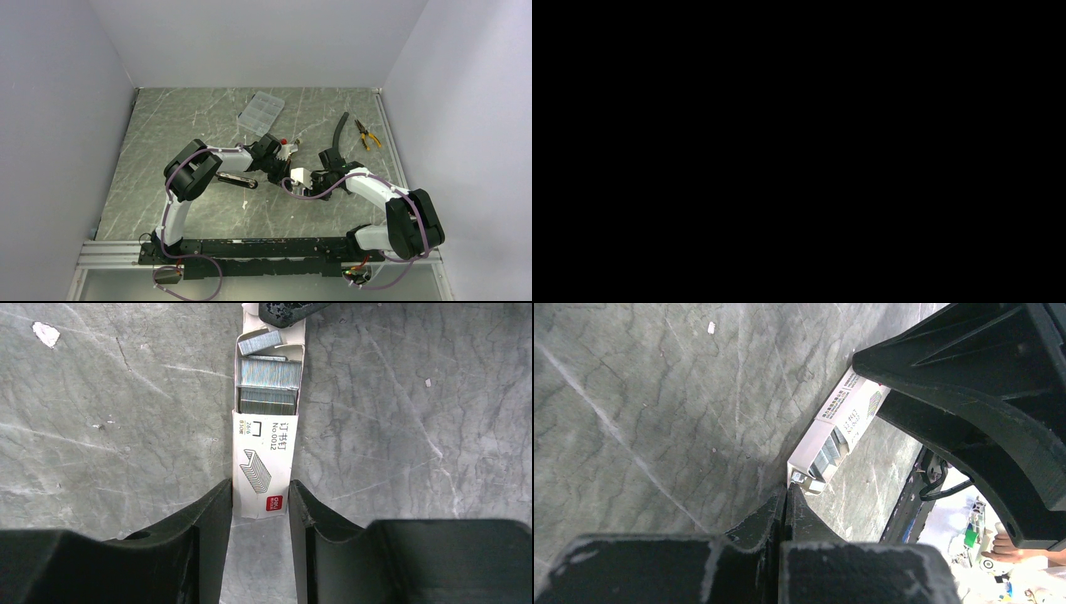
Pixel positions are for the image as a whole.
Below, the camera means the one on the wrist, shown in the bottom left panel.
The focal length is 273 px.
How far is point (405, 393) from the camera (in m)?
0.14
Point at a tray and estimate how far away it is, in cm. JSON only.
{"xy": [301, 357], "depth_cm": 11.9}
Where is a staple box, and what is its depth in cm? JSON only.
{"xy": [263, 460], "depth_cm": 13.1}
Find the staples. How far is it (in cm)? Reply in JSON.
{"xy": [270, 375], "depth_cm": 11.9}
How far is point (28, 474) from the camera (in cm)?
14.0
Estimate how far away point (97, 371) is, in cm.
12.5
